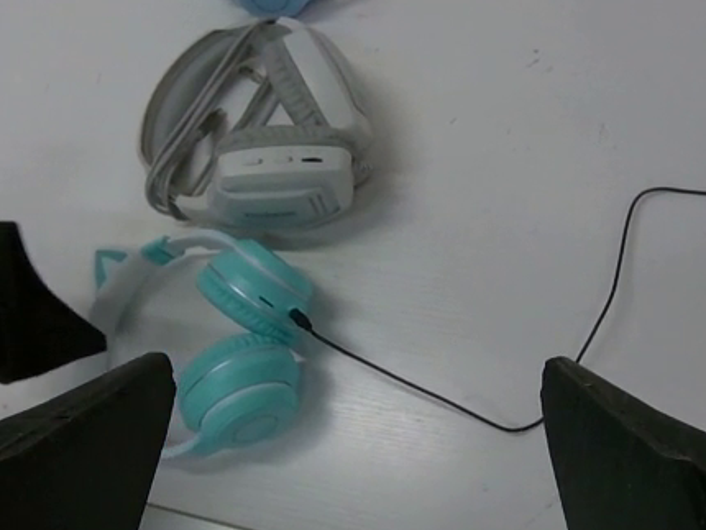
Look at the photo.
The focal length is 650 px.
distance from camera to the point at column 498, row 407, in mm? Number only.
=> 436
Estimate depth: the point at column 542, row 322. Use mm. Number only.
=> 449
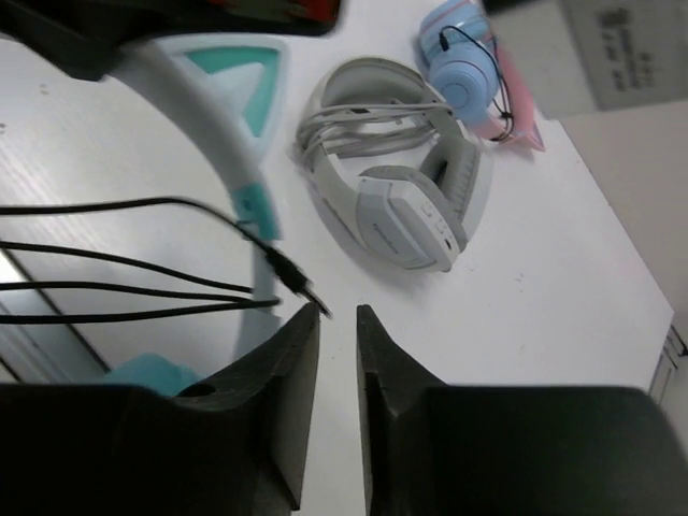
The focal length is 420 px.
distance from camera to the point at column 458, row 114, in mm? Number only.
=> 505
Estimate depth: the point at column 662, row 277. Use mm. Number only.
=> 715
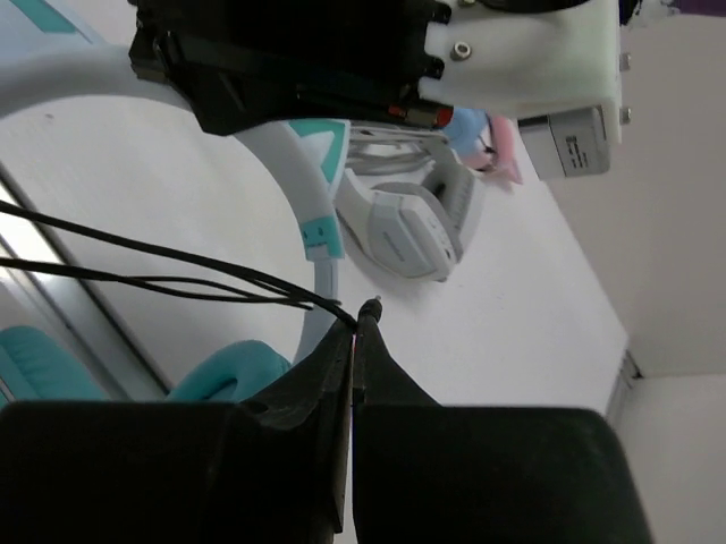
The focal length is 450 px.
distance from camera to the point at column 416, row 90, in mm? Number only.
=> 127
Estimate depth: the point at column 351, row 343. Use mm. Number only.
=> 116
